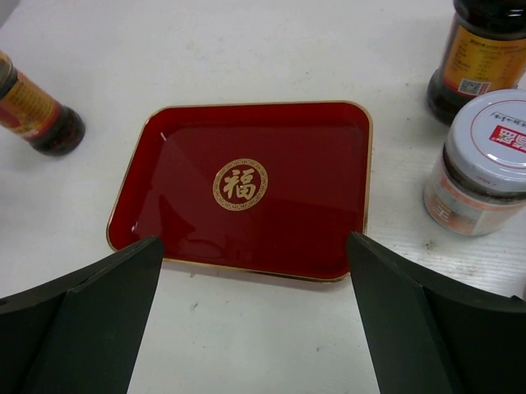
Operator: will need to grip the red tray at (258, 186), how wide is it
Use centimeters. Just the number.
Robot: 16.2
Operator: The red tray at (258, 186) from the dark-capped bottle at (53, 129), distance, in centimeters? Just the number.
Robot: 25.2
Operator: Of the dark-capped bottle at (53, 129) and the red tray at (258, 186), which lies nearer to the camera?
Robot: red tray
